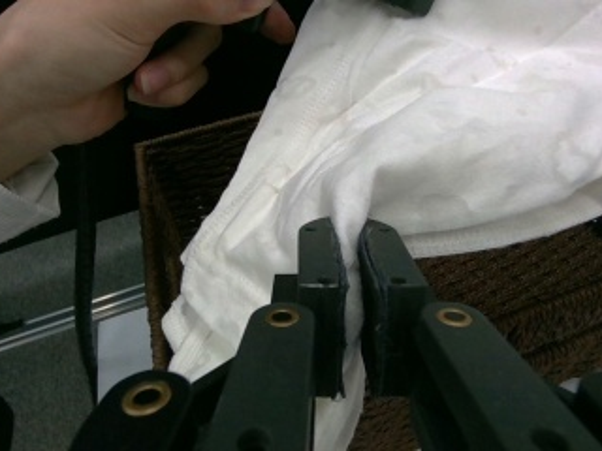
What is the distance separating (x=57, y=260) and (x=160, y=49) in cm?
144.9

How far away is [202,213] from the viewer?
1.291 ft

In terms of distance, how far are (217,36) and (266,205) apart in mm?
87

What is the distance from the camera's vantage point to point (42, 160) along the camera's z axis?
23.3 centimetres

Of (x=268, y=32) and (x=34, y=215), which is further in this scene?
(x=34, y=215)

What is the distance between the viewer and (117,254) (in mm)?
1319

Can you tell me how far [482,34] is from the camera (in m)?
0.156

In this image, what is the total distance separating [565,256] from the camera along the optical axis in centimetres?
34.6

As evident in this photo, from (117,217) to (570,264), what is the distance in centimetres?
143.2

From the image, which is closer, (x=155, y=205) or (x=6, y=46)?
(x=6, y=46)

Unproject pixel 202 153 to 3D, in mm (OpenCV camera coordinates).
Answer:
(-85, -63, 354)

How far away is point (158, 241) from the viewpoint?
27.2cm

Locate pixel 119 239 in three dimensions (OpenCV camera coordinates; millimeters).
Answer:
(-603, 47, 1371)

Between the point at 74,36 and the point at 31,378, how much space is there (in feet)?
3.937

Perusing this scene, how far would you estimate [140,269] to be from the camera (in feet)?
4.091

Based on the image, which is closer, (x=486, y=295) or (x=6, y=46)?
(x=6, y=46)

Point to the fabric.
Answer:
(437, 141)

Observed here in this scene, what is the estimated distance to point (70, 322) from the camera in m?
1.186
